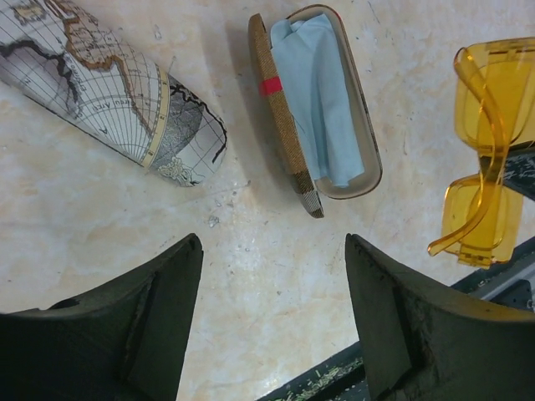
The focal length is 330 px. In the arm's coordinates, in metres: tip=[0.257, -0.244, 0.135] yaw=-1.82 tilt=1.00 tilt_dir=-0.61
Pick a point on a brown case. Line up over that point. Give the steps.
Brown case: at (366, 181)
Spot straight below the gripper: (202, 231)
Error right in the image ≈ 0.133 m
Error up in the image ≈ 0.041 m
Image right, in the arm's axes = (cos(yaw), sin(yaw)) = (cos(-1.82), sin(-1.82)) = (-0.247, -0.969)
Image up, in the arm's axes = (-sin(yaw), cos(yaw)) = (0.969, -0.247)
Move = error right × image right + error up × image up = 0.133 × (-0.247, -0.969) + 0.041 × (0.969, -0.247) = (0.007, -0.139) m
Goal = tip + move = (0.257, -0.244) + (0.007, -0.139) = (0.264, -0.383) m
Distance to move = √(0.007² + (-0.139)²) = 0.139 m
Lined up to begin with (within 0.02 m)? 0.139 ≥ 0.02, so no
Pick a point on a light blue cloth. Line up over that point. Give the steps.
Light blue cloth: at (305, 53)
Spot straight below the gripper: (202, 231)
Error right in the image ≈ 0.077 m
Error up in the image ≈ 0.146 m
Image right, in the arm's axes = (cos(yaw), sin(yaw)) = (cos(-1.82), sin(-1.82)) = (-0.247, -0.969)
Image up, in the arm's axes = (-sin(yaw), cos(yaw)) = (0.969, -0.247)
Move = error right × image right + error up × image up = 0.077 × (-0.247, -0.969) + 0.146 × (0.969, -0.247) = (0.122, -0.111) m
Goal = tip + move = (0.257, -0.244) + (0.122, -0.111) = (0.379, -0.355) m
Distance to move = √(0.122² + (-0.111)²) = 0.165 m
Lined up to begin with (within 0.02 m)? 0.165 ≥ 0.02, so no
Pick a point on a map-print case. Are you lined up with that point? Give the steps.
Map-print case: at (68, 62)
Spot straight below the gripper: (202, 231)
Error right in the image ≈ -0.089 m
Error up in the image ≈ 0.098 m
Image right, in the arm's axes = (cos(yaw), sin(yaw)) = (cos(-1.82), sin(-1.82)) = (-0.247, -0.969)
Image up, in the arm's axes = (-sin(yaw), cos(yaw)) = (0.969, -0.247)
Move = error right × image right + error up × image up = -0.089 × (-0.247, -0.969) + 0.098 × (0.969, -0.247) = (0.117, 0.062) m
Goal = tip + move = (0.257, -0.244) + (0.117, 0.062) = (0.374, -0.182) m
Distance to move = √(0.117² + 0.062²) = 0.132 m
Lined up (within 0.02 m)? 0.132 ≥ 0.02, so no
